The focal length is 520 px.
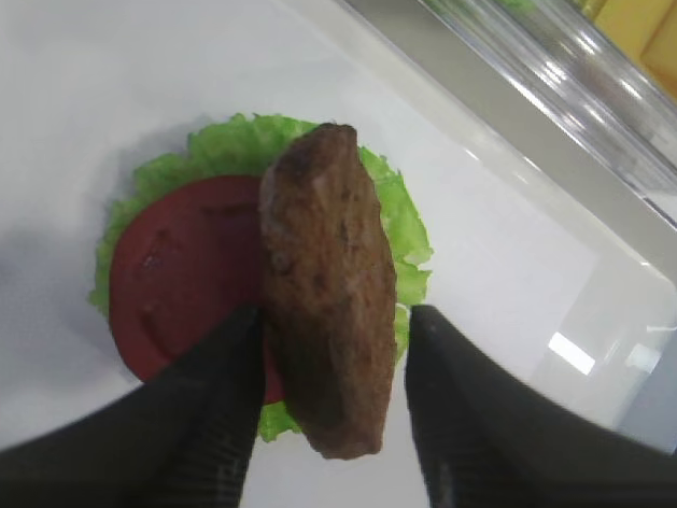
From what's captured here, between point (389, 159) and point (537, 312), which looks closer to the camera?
point (389, 159)

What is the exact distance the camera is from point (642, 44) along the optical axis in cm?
20.7

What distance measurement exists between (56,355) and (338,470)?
12.1cm

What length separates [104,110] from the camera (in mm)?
195

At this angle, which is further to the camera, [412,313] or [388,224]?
[388,224]

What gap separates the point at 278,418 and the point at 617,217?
177mm

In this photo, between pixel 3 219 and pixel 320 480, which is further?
pixel 320 480

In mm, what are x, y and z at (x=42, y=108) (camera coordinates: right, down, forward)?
(-107, -53, 190)

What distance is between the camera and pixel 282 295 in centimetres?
11.1

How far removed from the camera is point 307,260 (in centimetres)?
10.7

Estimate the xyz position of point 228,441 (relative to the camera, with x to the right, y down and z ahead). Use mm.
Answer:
(-18, 31, 89)

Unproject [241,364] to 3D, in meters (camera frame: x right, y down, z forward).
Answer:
(-0.018, 0.020, 0.097)

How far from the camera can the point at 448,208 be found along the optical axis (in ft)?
0.76

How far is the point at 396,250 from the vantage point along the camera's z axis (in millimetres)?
198

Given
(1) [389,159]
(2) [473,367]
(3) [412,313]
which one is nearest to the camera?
(2) [473,367]

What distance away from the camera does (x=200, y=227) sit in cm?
17.7

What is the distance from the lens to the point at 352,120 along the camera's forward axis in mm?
219

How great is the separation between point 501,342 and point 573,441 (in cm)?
18.4

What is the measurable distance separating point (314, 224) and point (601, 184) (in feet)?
0.58

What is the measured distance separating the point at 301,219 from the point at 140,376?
0.10 m

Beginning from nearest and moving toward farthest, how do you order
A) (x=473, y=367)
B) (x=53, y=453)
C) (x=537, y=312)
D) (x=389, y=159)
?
(x=53, y=453) → (x=473, y=367) → (x=389, y=159) → (x=537, y=312)

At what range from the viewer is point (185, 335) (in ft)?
0.58

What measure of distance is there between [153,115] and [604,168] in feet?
0.61
